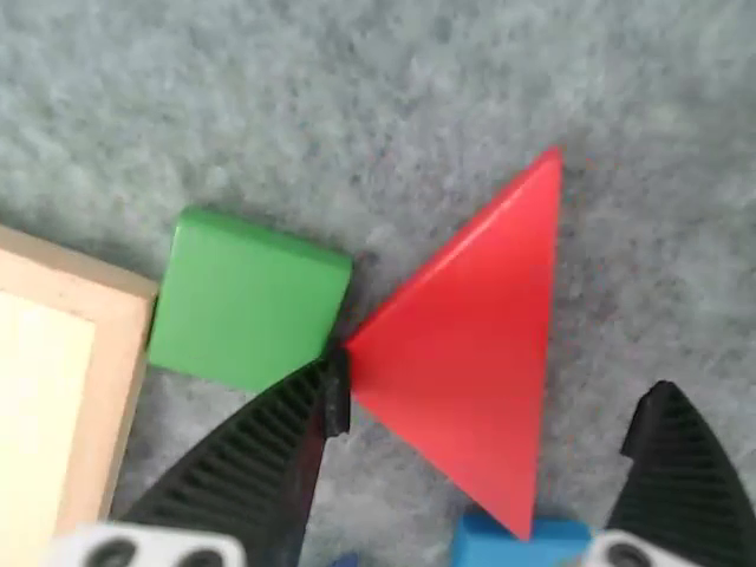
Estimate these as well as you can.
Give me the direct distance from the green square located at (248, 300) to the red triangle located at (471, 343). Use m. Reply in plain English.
The distance from the green square located at (248, 300) to the red triangle located at (471, 343) is 0.048 m.

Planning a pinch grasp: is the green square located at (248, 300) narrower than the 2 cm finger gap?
No.

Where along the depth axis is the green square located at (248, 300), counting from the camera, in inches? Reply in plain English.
The green square located at (248, 300) appears at a camera distance of 4.4 in.

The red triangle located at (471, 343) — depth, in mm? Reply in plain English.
The distance between the lens and the red triangle located at (471, 343) is 115 mm.

